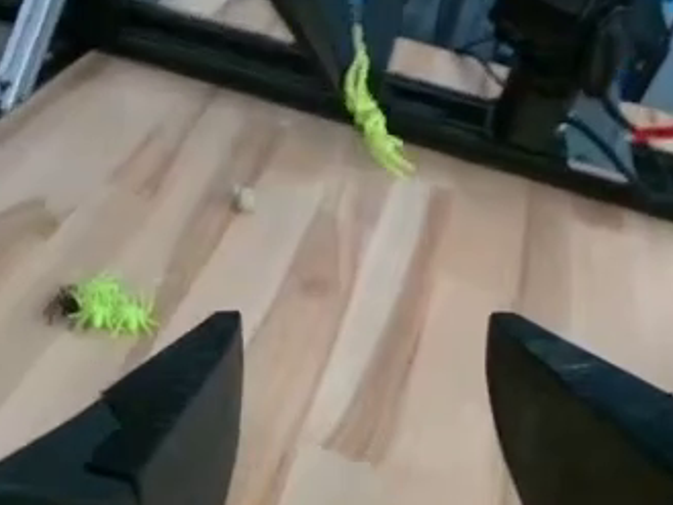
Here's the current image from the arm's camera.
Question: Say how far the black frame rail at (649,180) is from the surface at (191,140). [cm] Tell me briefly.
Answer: Roughly 34.6 centimetres in a straight line.

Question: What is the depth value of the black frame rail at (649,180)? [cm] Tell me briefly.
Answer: 51.1 centimetres from the camera.

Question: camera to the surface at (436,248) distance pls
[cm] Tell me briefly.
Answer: Looks like 43.7 centimetres.

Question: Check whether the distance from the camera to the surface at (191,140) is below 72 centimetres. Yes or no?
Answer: yes

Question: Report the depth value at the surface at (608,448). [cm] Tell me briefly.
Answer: Around 7.4 centimetres.

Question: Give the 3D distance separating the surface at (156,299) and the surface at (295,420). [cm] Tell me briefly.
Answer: Just about 10.4 centimetres.

